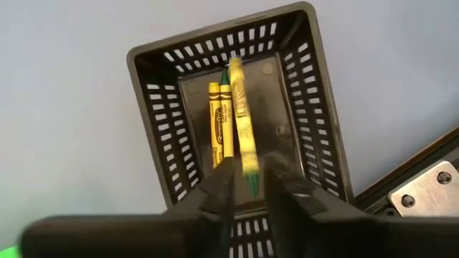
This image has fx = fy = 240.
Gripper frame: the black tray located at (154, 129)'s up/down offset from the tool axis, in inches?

0.2 in up

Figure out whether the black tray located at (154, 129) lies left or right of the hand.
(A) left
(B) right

(A)

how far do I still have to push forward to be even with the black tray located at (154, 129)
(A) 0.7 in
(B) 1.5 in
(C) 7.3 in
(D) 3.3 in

(B)

